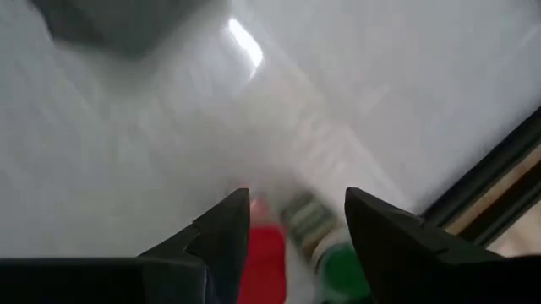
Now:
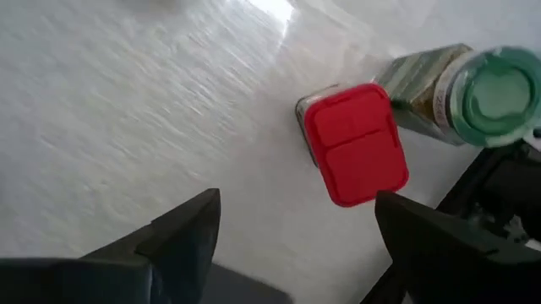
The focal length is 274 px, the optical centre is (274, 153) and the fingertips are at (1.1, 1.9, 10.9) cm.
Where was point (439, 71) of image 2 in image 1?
[320, 236]
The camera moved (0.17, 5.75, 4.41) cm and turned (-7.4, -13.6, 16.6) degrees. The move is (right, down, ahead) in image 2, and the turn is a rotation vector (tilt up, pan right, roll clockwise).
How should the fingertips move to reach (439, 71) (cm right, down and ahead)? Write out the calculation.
In image 1: (320, 236)
Lens distortion: small
Corrected for the turn = (320, 236) rotated by (7.4, 13.6, -16.6) degrees = (406, 177)
Disparity in y = 177 - 71 = 106 px
Pixels from centre = 177 - 153 = 24 px
Depth = (focal length · move down - pixels from centre · move ahead) / disparity = (274 · 5.75 - 24 · 4.41) / 106 = (1575.5 - 105.84) / 106 = 1469.66 / 106 = 13.9 cm
Right of the camera = (x - centre x) · depth / focal length = (439 - 274) · 13.9 / 274 = 8.4 cm
Down from the camera = (y - centre y) · depth / focal length = (71 - 153) · 13.9 / 274 = -4.2 cm
Offset = (right, down, depth) - fingertips = (8.4, -4.2, 13.9) - (1.1, 1.9, 10.9) = (7.3, -6.1, 3.0) cm
Between the fingers? no
